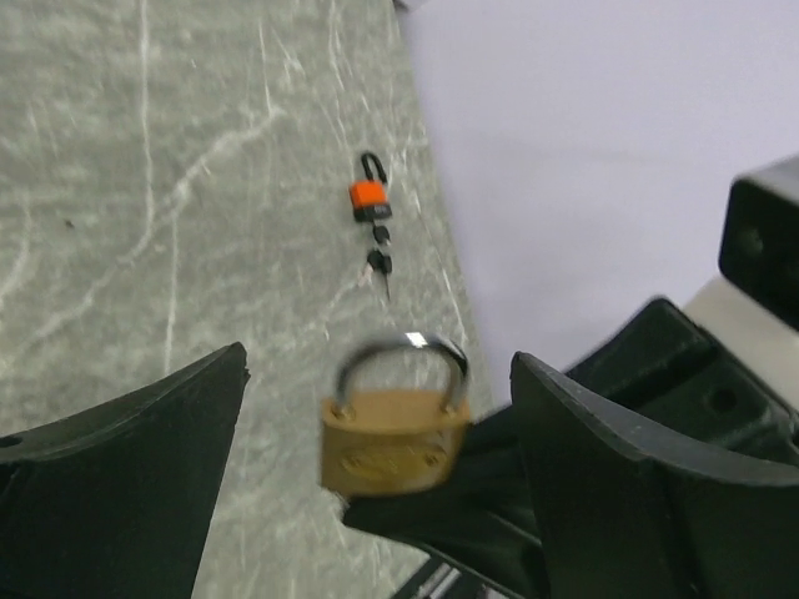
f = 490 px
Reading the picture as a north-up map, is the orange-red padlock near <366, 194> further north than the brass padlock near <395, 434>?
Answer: yes
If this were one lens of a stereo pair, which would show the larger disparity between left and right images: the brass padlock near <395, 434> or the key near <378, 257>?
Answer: the brass padlock
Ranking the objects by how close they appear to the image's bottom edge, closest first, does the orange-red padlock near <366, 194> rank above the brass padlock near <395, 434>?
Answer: no
